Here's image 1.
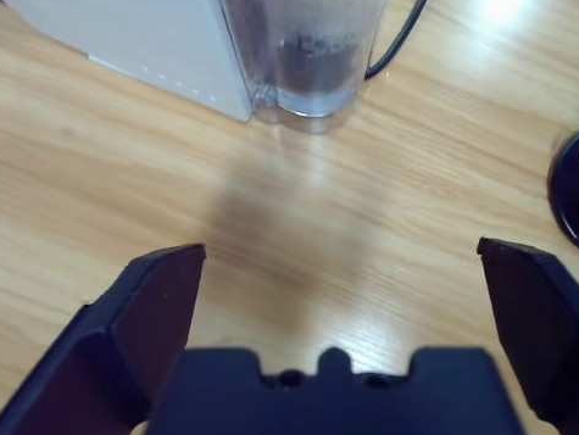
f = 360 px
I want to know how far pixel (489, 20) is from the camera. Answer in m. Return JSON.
{"result_m": 0.294}

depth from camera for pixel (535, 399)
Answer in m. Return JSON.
{"result_m": 0.076}

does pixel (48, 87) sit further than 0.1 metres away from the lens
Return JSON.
{"result": true}

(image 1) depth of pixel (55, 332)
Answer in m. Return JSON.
{"result_m": 0.258}

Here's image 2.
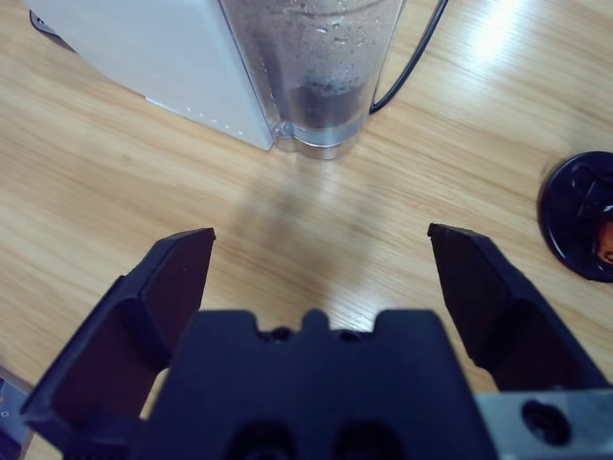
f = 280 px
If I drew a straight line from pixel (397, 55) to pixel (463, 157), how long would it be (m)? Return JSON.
{"result_m": 0.111}

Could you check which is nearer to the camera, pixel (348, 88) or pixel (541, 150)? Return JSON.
{"result": "pixel (348, 88)"}

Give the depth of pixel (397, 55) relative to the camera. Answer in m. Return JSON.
{"result_m": 0.257}

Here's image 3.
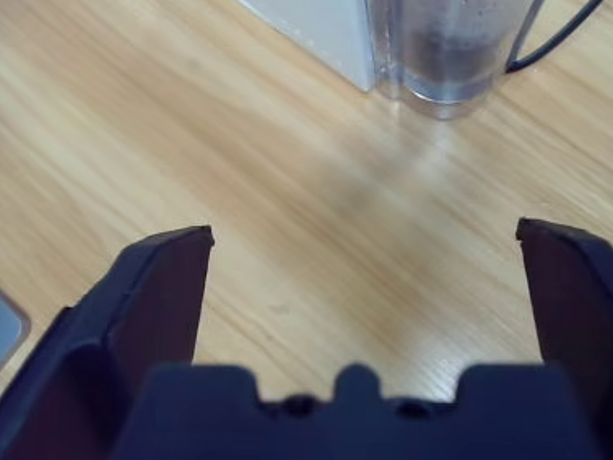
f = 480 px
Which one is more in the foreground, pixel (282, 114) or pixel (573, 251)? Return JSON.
{"result": "pixel (573, 251)"}

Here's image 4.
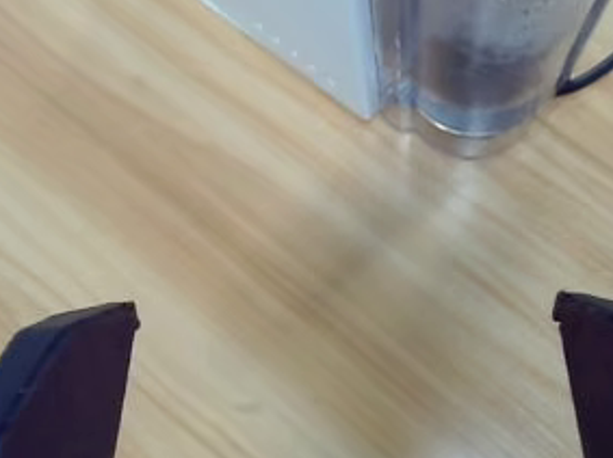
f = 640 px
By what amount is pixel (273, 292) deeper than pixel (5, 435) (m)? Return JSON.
{"result_m": 0.250}

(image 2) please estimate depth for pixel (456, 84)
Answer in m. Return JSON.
{"result_m": 0.253}

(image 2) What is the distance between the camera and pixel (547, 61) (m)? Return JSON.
{"result_m": 0.253}

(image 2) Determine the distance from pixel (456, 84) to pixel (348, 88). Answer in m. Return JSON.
{"result_m": 0.155}

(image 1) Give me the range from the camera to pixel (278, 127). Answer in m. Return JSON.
{"result_m": 0.283}

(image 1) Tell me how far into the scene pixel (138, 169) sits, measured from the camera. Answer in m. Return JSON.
{"result_m": 0.280}

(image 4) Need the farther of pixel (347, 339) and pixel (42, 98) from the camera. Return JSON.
{"result": "pixel (42, 98)"}

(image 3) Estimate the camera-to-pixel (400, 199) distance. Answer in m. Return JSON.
{"result_m": 0.320}

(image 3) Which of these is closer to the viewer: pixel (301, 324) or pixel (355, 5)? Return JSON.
{"result": "pixel (355, 5)"}

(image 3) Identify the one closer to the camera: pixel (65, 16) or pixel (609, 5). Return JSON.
{"result": "pixel (609, 5)"}

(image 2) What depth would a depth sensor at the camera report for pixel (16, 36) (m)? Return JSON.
{"result_m": 0.271}

